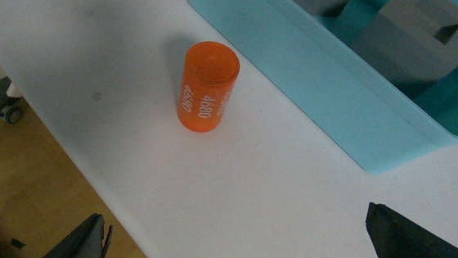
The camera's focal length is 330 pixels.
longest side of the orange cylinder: 0.087 m
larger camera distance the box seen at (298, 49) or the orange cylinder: The box
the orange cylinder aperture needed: 0.042 m
